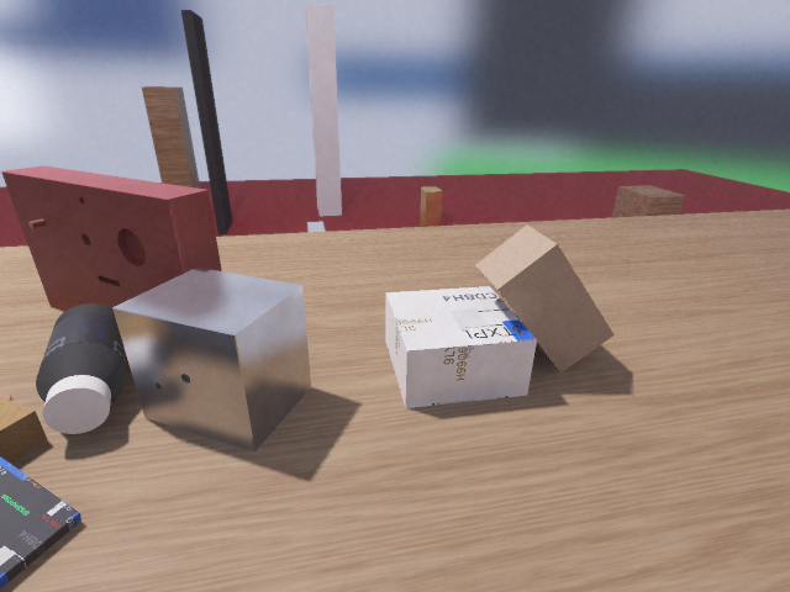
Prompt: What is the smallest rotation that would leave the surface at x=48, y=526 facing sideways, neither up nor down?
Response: approximately 72°

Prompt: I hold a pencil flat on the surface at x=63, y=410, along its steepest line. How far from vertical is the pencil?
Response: approximately 0°

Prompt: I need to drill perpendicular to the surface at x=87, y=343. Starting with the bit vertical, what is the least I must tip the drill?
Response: approximately 18°

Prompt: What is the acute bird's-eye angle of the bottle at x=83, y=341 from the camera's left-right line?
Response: approximately 62°

